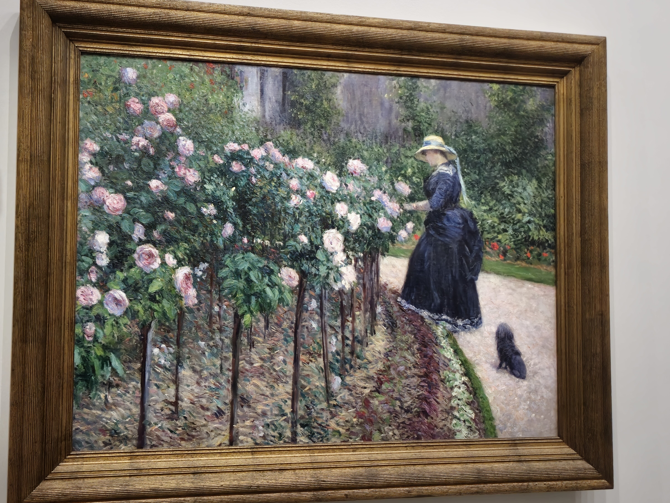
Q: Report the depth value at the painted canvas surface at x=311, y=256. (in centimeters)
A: 152.5
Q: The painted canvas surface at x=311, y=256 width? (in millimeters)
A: 1150
